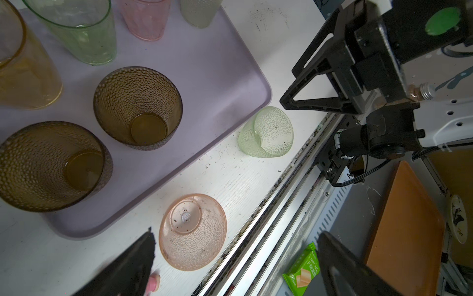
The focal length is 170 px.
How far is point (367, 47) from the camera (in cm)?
11.6
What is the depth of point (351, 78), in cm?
13.1
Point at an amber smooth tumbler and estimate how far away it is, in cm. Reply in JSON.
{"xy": [43, 87], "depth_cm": 18.1}
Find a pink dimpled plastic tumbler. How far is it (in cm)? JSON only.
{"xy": [145, 14], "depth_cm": 22.0}
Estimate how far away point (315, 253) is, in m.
0.31
